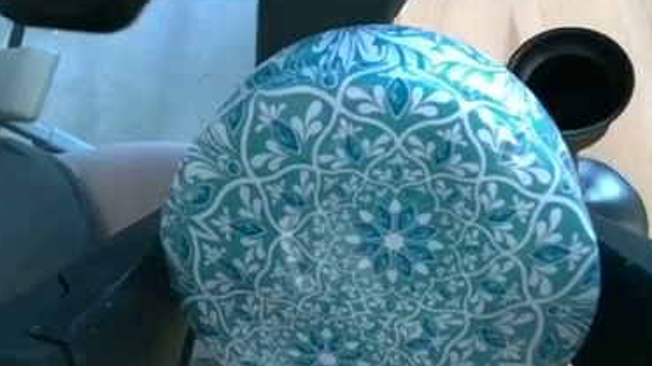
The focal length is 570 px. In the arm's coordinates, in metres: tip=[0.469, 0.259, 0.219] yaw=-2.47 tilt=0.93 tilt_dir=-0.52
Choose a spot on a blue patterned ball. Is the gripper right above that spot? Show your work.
Blue patterned ball: pixel (377, 237)
Where the gripper would land: (376, 216)
Offset right in the picture ≈ 0.011 m
Offset up in the picture ≈ -0.012 m
Picture right, in the arm's axes = (cos(yaw), sin(yaw)) = (cos(-2.47), sin(-2.47)) = (-0.783, -0.622)
Picture up, in the arm's axes = (-sin(yaw), cos(yaw)) = (0.622, -0.783)
Move = offset right × picture right + offset up × picture up = 0.011 × (-0.783, -0.622) + (-0.012) × (0.622, -0.783) = (-0.016, 0.003) m
New position = tip + move = (0.469, 0.259) + (-0.016, 0.003) = (0.453, 0.262) m
Length of the move = √((-0.016)² + 0.003²) = 0.016 m
Lined up (within 0.02 m)? 0.016 < 0.02, so yes
